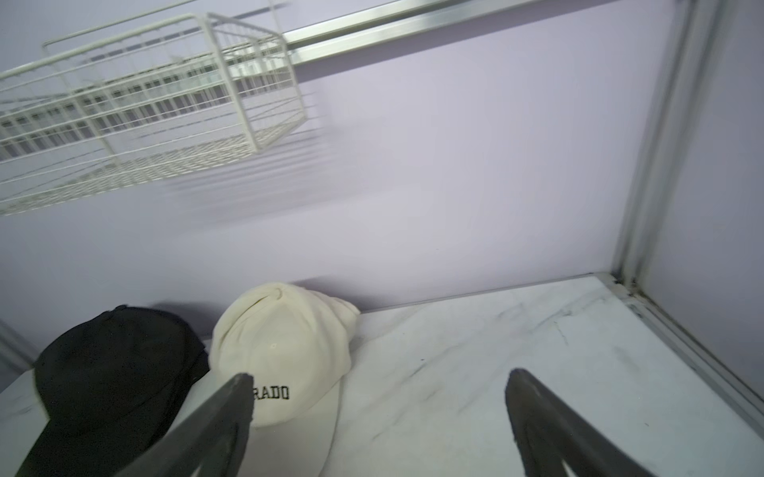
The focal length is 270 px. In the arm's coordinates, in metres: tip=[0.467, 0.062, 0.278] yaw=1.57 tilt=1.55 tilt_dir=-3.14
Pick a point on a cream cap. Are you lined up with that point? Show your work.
Cream cap: at (285, 346)
Spot straight below the gripper: below the image
Offset right in the image ≈ -0.153 m
Offset up in the image ≈ 0.170 m
Image right, in the arm's axes = (cos(yaw), sin(yaw)) = (cos(1.57), sin(1.57)) = (0.001, 1.000)
Image up, in the arm's axes = (-sin(yaw), cos(yaw)) = (-1.000, 0.001)
Move = offset right * image right + offset up * image up = -0.153 * (0.001, 1.000) + 0.170 * (-1.000, 0.001) = (-0.170, -0.153) m
Target = tip + move = (0.467, 0.062) + (-0.170, -0.153) = (0.297, -0.091) m
Length of the move = sqrt((-0.170)^2 + (-0.153)^2) = 0.229 m
Lined up (within 0.02 m)? 0.229 >= 0.02, so no
